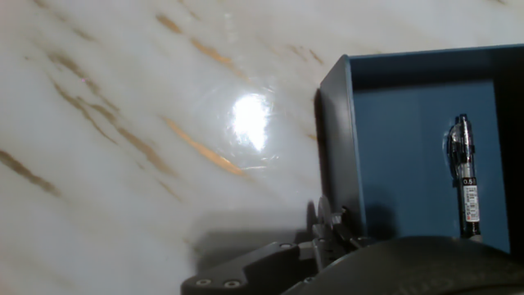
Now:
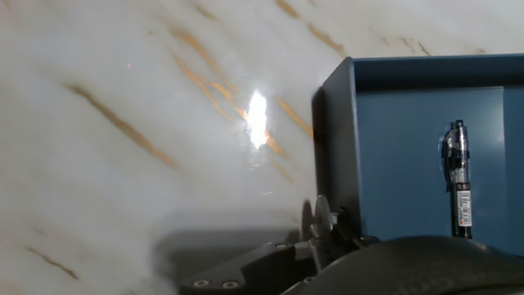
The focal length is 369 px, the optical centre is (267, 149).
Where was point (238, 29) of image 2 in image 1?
[118, 49]
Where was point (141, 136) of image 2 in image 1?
[20, 164]
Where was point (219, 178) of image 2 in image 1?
[103, 202]
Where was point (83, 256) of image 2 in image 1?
out of view
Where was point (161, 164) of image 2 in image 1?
[42, 191]
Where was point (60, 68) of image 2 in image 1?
out of view
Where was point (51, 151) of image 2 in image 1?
out of view
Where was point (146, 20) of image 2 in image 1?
[22, 47]
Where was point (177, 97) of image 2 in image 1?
[56, 122]
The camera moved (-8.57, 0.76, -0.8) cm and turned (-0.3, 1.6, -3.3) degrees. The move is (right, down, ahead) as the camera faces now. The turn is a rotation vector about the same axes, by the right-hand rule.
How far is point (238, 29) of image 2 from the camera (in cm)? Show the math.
Same point in image 1: (118, 49)
Lens distortion: small
With the camera's turn undone = (118, 49) rotated by (0.3, -1.6, 3.3) degrees = (112, 37)
Disparity in x = 112 - 238 = -126 px
Pixels from centre = 112 - 267 = -155 px
Depth = (focal length * move right - pixels from centre * move ahead) / disparity = (369 * (-8.57) - (-155) * (-0.8)) / (-126) = (-3162.33 - 124) / (-126) = -3286.33 / (-126) = 26.1 cm
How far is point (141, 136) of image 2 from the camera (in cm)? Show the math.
Same point in image 1: (20, 164)
Lens distortion: small
With the camera's turn undone = (20, 164) rotated by (0.3, -1.6, 3.3) degrees = (4, 148)
Disparity in x = 4 - 141 = -137 px
Pixels from centre = 4 - 267 = -263 px
Depth = (focal length * move right - pixels from centre * move ahead) / disparity = (369 * (-8.57) - (-263) * (-0.8)) / (-137) = (-3162.33 - 210.4) / (-137) = -3372.73 / (-137) = 24.6 cm
